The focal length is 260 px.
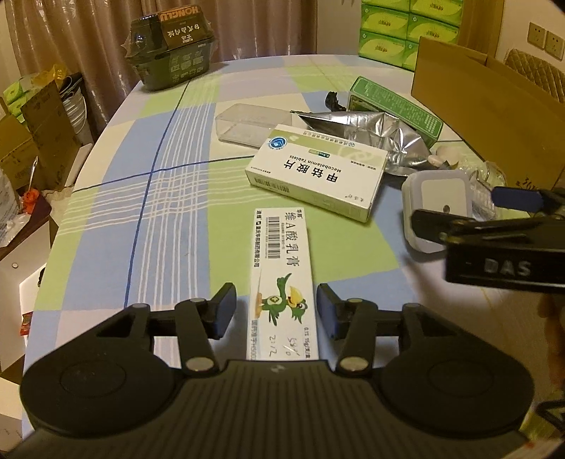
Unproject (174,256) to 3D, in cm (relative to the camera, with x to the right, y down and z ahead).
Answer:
(-8.6, 2.6, 20.7)

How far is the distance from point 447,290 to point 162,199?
278 millimetres

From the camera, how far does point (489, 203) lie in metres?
0.21

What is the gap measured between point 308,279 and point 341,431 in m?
0.12

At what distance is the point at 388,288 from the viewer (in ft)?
0.59

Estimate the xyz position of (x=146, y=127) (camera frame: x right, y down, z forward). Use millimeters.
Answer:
(-210, -156, 361)

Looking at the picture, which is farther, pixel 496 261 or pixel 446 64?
pixel 446 64

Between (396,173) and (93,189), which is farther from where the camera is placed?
(93,189)

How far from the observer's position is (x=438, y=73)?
1.065 ft

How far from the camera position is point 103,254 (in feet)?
0.68

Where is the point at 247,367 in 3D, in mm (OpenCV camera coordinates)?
(-8, 36, 60)

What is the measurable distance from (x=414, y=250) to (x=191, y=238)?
19.1 cm

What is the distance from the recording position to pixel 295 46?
4.093 feet

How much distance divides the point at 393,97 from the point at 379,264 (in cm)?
19.2

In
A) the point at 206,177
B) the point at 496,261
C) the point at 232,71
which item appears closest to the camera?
the point at 496,261

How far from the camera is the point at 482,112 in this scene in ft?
0.86

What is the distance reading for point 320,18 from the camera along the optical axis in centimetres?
106.9

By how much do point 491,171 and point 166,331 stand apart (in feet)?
1.10

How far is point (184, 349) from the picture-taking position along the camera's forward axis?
67mm

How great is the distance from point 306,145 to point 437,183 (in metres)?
0.13

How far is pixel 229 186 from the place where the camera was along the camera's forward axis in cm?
26.0

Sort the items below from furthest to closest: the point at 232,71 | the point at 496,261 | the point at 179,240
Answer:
the point at 232,71, the point at 179,240, the point at 496,261

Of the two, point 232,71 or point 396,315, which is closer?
point 396,315
